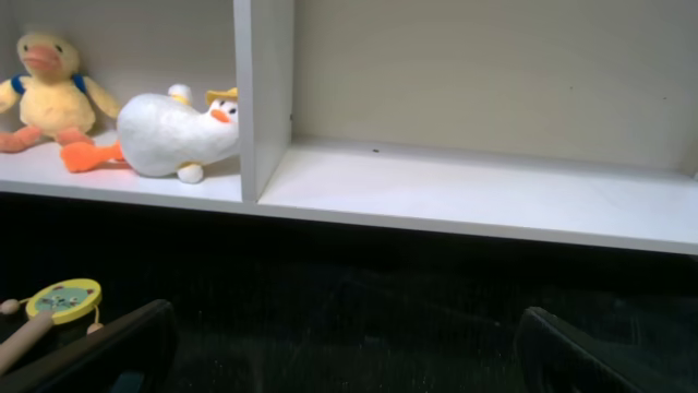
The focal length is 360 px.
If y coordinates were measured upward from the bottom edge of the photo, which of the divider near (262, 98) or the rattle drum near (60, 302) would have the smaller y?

The rattle drum.

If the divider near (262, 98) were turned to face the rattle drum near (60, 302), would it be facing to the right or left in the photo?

Left.

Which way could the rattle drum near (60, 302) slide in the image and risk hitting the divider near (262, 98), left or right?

Right.

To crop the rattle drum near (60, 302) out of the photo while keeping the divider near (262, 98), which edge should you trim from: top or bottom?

Bottom.

